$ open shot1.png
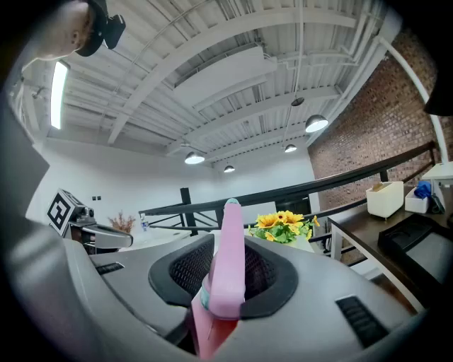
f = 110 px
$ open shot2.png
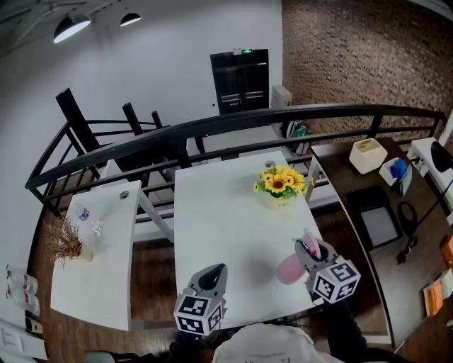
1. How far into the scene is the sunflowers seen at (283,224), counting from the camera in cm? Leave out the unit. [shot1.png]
31
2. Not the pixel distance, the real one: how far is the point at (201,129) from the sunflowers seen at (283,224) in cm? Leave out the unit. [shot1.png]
326
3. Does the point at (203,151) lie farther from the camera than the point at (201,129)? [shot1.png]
yes
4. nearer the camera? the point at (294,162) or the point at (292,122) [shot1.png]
point at (292,122)
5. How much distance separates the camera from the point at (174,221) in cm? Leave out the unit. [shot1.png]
336
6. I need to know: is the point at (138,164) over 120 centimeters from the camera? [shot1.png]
yes
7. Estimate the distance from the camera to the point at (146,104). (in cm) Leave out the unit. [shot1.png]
161
